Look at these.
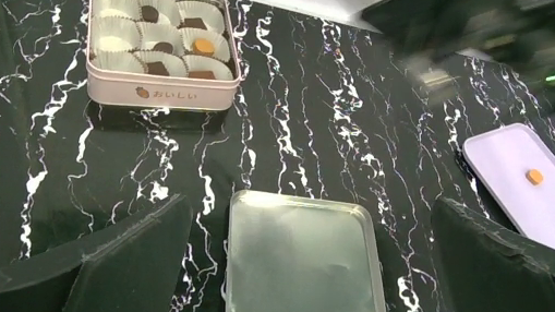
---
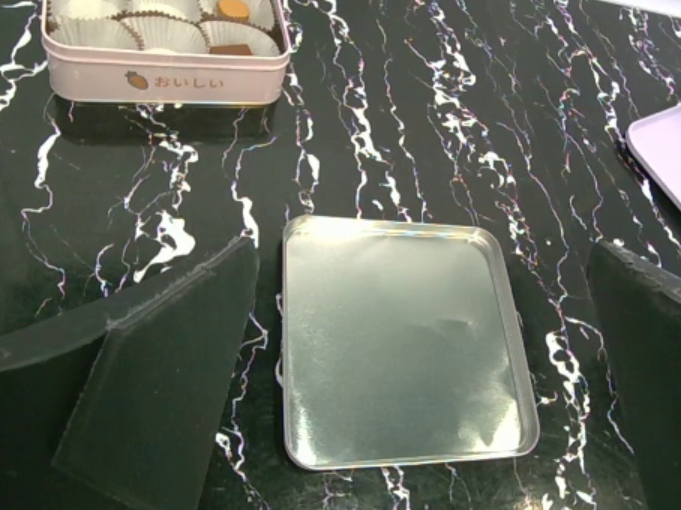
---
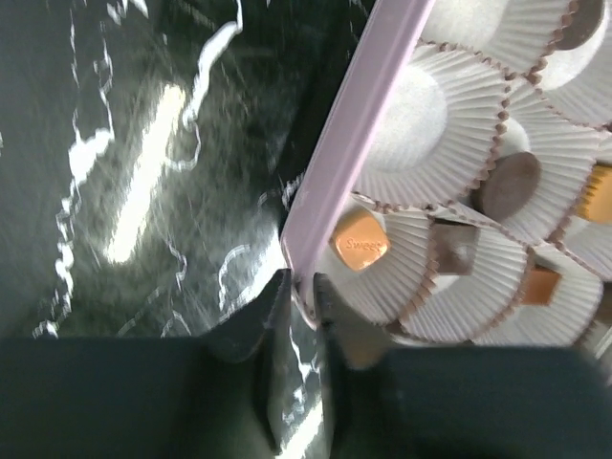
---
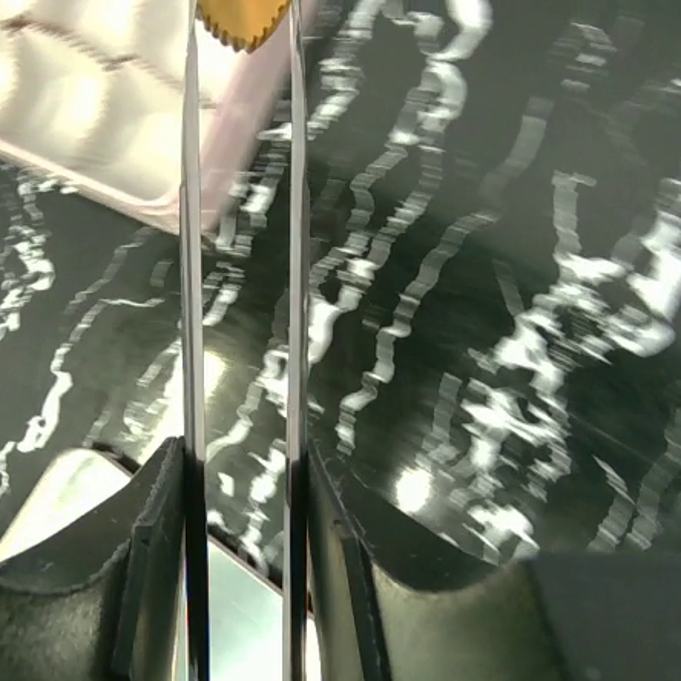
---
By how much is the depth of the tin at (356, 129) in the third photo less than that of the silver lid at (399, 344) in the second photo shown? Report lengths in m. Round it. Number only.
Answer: 0.30
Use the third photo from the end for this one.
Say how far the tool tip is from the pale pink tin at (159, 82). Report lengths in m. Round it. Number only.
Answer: 0.39
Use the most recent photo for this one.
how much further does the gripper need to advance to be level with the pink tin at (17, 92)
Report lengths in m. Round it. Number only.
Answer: 0.23
